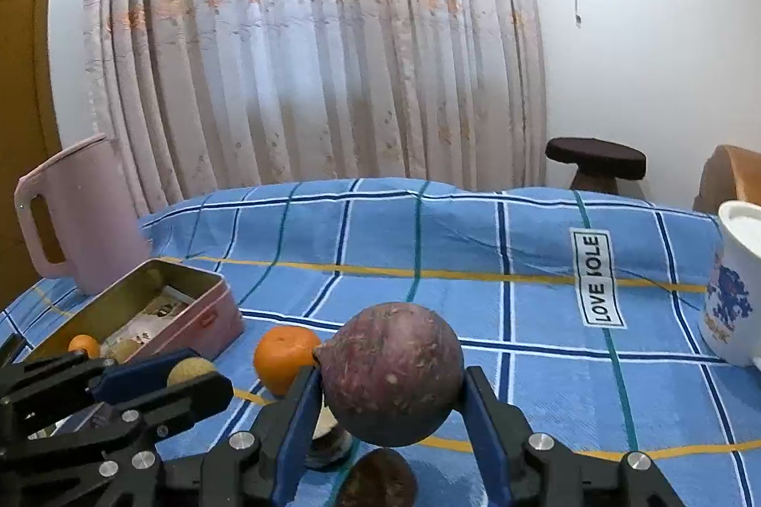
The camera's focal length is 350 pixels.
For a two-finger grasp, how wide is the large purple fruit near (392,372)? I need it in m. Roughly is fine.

0.05 m

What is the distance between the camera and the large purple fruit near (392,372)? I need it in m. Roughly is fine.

0.10 m

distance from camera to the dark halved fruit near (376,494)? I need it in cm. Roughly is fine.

12 cm

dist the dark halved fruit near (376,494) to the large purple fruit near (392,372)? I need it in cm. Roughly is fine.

7 cm

